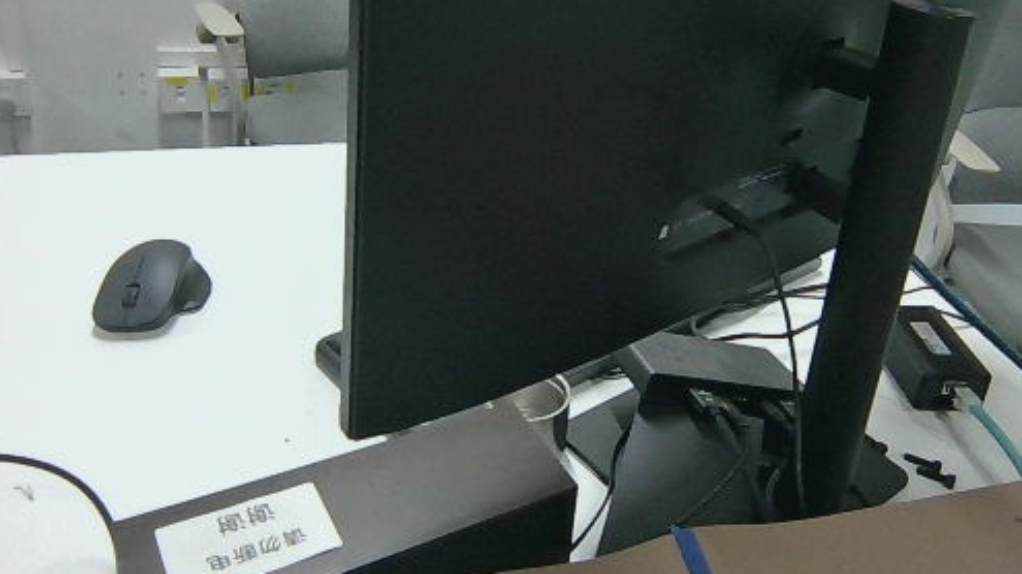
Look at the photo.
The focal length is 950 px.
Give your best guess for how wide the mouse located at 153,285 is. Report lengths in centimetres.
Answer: 8.5
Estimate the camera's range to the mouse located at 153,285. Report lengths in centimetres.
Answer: 72.6
